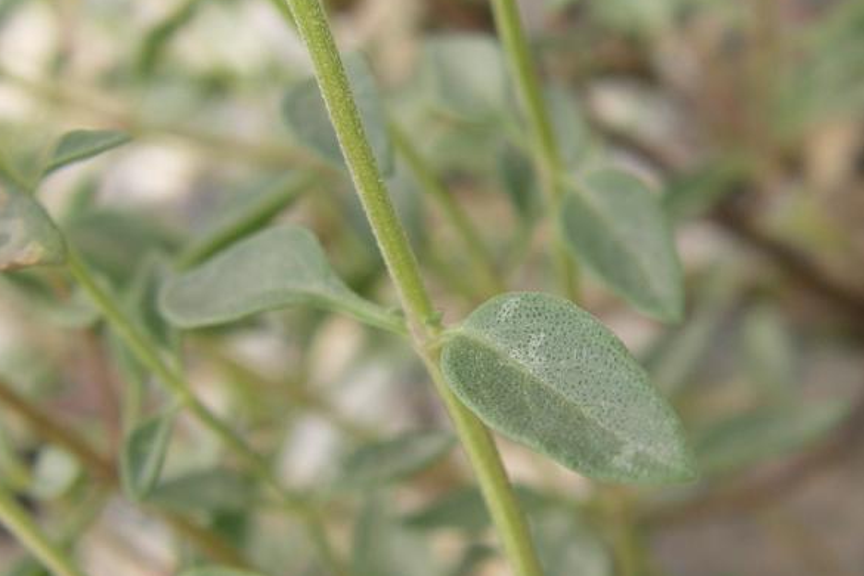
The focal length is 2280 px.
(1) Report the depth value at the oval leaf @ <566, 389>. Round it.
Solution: 0.12 m
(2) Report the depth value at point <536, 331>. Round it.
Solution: 0.12 m
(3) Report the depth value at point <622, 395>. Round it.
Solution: 0.12 m
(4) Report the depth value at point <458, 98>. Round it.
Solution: 0.17 m
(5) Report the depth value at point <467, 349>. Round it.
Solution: 0.12 m
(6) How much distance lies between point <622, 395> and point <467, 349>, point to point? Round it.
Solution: 0.01 m
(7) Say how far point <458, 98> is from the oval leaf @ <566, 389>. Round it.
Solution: 0.05 m
